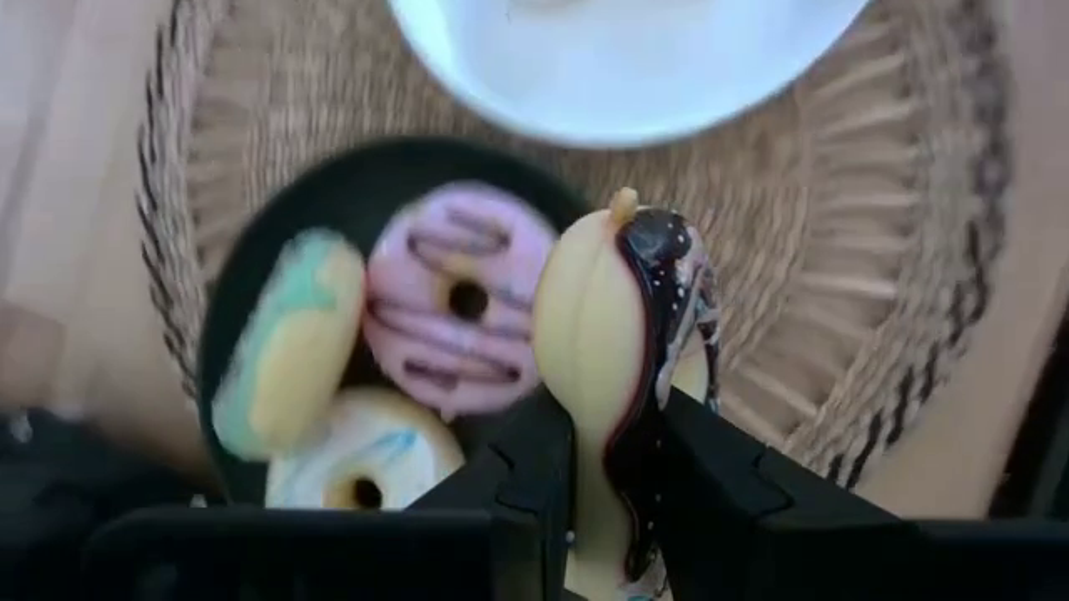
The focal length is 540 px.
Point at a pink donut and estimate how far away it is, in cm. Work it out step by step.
Pixel: (465, 244)
Opposite edges: (442, 412), (470, 182)
Apparent span = √((470 - 442)² + (412 - 182)²) = 232 px
Actual span ≈ 8.9 cm
Depth = focal length × actual span / apparent span = 540 × 8.9 / 232 = 20.7 cm
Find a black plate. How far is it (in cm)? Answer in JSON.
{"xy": [346, 197], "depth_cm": 22.5}
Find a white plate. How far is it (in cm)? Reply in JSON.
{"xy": [595, 74], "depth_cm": 21.8}
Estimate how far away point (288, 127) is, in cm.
25.6
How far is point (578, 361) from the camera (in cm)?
8.3
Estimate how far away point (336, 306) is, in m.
0.18
